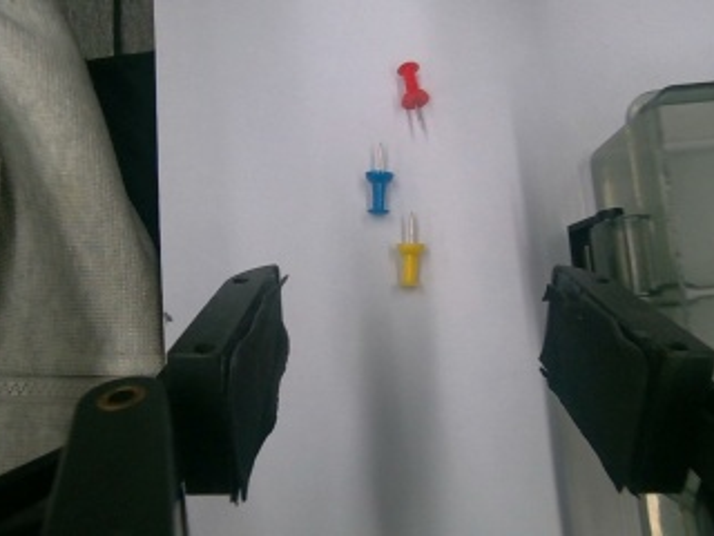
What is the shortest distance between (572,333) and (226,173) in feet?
0.389

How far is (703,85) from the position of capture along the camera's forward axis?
112 millimetres

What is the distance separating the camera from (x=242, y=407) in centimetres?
7.5

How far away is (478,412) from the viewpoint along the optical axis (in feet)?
0.491

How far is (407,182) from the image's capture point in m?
0.157

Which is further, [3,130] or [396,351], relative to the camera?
[3,130]

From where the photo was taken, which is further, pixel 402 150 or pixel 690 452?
pixel 402 150

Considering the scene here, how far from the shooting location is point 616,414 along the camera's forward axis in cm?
7.4

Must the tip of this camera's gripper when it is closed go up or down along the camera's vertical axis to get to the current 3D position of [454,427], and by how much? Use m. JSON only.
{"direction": "down", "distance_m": 0.043}

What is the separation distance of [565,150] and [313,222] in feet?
0.279

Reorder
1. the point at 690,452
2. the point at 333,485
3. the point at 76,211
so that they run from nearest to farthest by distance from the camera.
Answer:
the point at 690,452
the point at 333,485
the point at 76,211

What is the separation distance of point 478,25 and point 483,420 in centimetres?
12.9

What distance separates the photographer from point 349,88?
161 mm

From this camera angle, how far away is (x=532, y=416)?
0.487 feet

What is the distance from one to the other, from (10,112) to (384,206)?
0.561ft

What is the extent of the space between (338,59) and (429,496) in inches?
5.67

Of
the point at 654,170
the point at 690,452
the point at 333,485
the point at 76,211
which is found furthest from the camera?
the point at 76,211

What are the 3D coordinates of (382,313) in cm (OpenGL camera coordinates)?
(0.8, -1.5, -15.4)

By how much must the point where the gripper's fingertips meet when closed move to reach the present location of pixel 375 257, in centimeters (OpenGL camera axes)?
(-0.6, 1.0, -4.4)

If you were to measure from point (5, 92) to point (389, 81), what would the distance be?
167mm

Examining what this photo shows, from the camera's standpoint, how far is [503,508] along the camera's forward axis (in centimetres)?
14.7

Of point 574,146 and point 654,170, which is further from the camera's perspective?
point 574,146

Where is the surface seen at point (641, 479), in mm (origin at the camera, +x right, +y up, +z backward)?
(42, -31, -70)

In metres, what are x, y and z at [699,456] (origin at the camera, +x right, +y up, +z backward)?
(0.048, -0.026, -0.066)

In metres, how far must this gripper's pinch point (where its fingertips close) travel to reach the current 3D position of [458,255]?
0.048

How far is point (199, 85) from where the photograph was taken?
0.165 m

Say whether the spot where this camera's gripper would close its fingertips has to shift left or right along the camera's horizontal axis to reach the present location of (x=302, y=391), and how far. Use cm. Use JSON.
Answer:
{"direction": "left", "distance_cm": 2.9}
